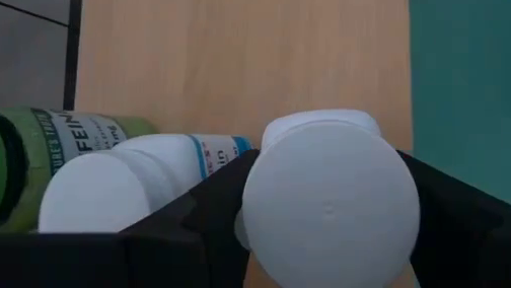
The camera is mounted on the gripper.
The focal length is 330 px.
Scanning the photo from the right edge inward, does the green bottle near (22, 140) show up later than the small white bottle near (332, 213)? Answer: yes
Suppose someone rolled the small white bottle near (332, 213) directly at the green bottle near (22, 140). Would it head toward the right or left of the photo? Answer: left
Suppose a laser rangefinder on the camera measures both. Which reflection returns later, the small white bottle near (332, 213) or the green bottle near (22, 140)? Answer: the green bottle
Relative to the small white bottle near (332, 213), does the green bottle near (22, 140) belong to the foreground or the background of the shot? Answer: the background
